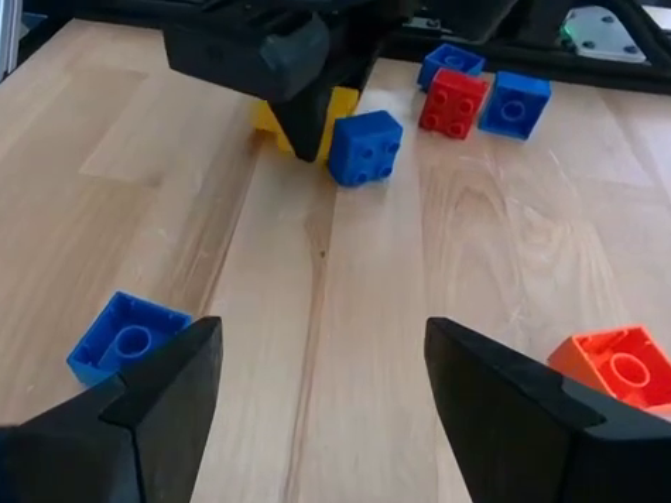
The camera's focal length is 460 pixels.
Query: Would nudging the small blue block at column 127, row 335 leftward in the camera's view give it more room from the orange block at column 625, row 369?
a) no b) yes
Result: b
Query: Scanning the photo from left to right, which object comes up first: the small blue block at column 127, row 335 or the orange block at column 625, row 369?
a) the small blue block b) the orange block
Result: a
